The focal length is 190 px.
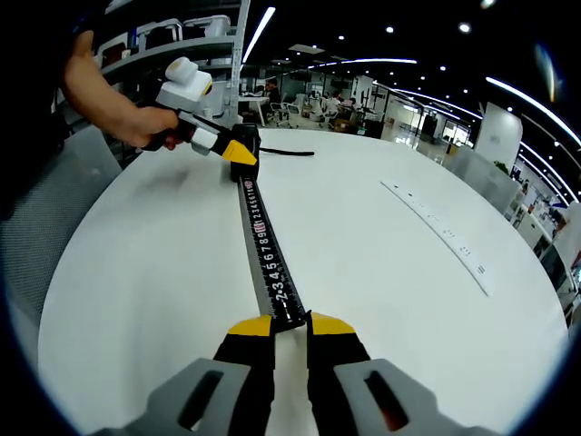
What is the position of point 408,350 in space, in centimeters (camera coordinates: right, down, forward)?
(9.4, 10.3, 11.4)

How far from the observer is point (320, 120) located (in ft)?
15.432

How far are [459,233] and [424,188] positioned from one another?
166 mm

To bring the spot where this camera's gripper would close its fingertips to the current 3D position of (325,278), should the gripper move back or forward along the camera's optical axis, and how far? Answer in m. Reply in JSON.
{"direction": "forward", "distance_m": 0.043}

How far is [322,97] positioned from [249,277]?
5797 mm

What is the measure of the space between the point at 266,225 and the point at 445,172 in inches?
31.53

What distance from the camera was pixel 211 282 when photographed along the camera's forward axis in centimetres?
15.1

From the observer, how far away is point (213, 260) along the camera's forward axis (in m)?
0.170

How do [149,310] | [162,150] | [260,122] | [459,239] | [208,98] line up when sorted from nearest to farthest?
[149,310] < [459,239] < [162,150] < [208,98] < [260,122]

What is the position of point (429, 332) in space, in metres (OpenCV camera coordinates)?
(0.124, 0.099, 0.124)

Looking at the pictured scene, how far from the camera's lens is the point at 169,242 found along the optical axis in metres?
0.177

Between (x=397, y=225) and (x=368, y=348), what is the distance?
182mm

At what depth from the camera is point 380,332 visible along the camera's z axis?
0.128 m

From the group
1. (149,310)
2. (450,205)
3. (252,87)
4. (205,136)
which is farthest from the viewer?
(252,87)

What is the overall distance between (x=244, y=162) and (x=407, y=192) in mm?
315

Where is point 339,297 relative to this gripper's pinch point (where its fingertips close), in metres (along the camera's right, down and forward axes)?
(0.034, 0.000, 0.029)

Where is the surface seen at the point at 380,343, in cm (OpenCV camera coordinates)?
(6.8, 9.4, 12.0)

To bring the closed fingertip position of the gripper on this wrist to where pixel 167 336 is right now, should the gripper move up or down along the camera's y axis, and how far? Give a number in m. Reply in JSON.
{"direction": "down", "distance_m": 0.023}

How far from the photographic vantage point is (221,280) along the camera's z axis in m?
0.154

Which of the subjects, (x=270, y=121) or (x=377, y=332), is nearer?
(x=377, y=332)

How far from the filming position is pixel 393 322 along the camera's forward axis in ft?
0.443

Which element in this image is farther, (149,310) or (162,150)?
(162,150)

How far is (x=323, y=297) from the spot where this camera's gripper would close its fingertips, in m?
0.034

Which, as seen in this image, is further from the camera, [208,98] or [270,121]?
[270,121]

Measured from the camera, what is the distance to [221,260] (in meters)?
0.171

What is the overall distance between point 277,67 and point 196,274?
6.486 meters

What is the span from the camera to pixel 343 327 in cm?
8.7
